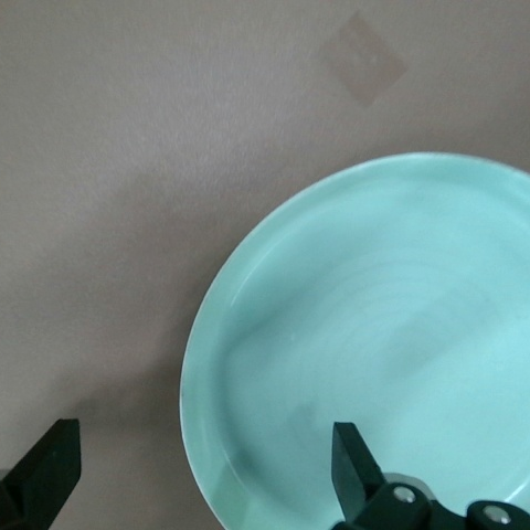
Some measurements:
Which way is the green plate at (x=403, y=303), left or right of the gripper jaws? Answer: Right
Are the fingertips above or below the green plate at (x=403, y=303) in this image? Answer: Below
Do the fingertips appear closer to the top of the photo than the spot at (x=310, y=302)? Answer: No
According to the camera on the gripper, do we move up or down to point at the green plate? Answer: Up
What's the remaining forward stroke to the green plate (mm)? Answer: About 16 millimetres
